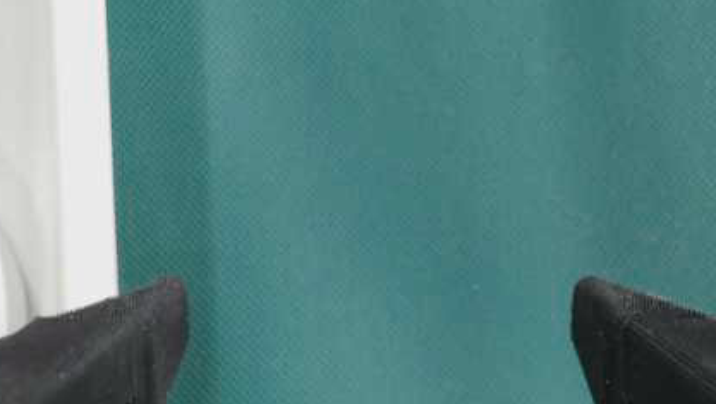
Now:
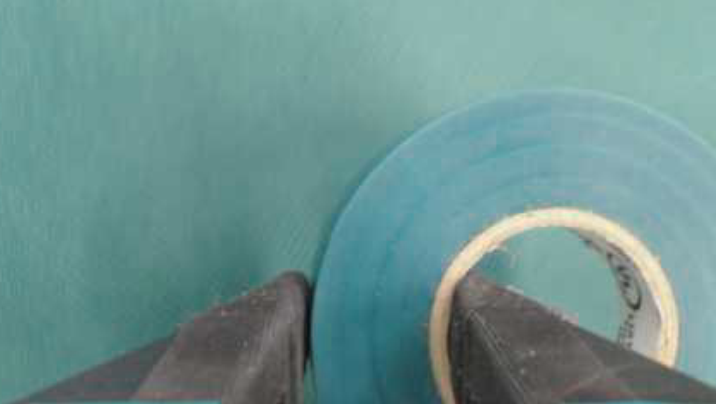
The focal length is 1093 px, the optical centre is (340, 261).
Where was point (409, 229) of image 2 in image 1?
out of view
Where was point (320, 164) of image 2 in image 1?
out of view
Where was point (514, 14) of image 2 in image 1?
out of view
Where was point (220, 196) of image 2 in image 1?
out of view
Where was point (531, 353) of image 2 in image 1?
on the gripper
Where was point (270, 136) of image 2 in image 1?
out of view
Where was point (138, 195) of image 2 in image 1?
out of view
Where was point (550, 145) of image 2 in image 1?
out of view
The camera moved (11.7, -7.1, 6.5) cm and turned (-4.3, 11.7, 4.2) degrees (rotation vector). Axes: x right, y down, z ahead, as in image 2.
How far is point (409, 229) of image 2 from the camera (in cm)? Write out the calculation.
Match in image 1: out of view, so can't triangulate
Depth ≈ 15.0 cm
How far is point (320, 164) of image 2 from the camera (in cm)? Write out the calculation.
Match in image 1: out of view, so can't triangulate
Depth ≈ 20.2 cm
